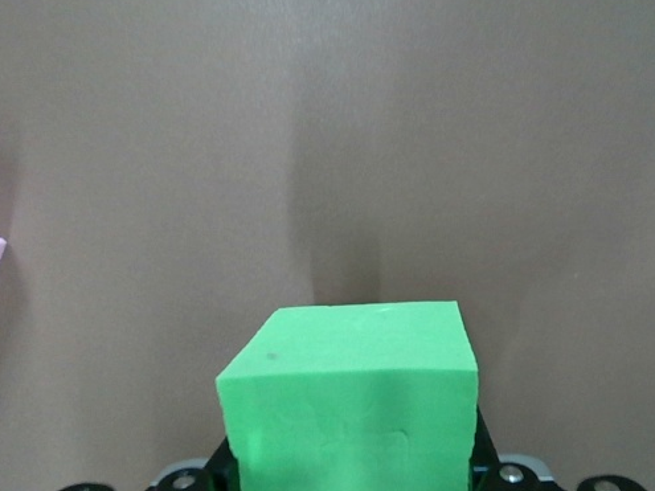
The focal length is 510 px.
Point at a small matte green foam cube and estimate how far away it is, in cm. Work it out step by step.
Location: (349, 401)
Edge pixels: (226, 428), (474, 428)
Size in pixels = 474 - 226 = 248 px
True size ≈ 5.7 cm
Depth = focal length × true size / size in pixels = 510 × 5.7 / 248 = 11.7 cm
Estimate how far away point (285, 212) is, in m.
0.197
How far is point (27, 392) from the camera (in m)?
0.211
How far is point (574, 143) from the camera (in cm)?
18.9
